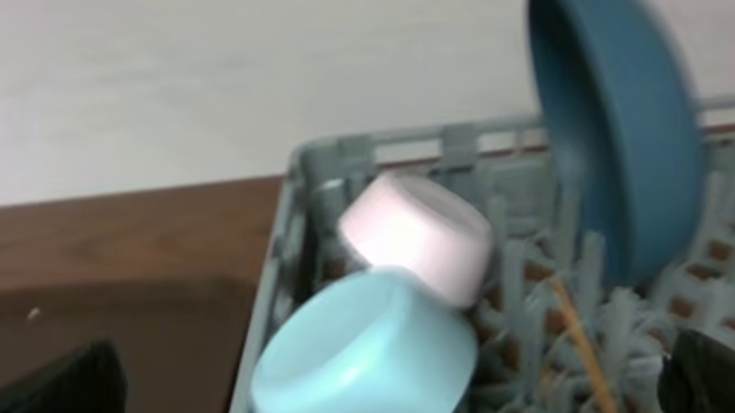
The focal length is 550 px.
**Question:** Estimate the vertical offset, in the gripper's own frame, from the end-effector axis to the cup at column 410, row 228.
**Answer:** The gripper should go 105 millimeters down.

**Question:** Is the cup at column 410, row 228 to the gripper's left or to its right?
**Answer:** From what I can see, right.

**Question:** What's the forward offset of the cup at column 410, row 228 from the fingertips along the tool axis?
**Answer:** 243 millimeters along the approach axis.

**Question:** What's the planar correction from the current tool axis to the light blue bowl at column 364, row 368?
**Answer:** Shift 9 millimeters left and 99 millimeters down.

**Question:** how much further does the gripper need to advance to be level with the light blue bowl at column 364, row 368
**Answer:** 109 millimeters or so.

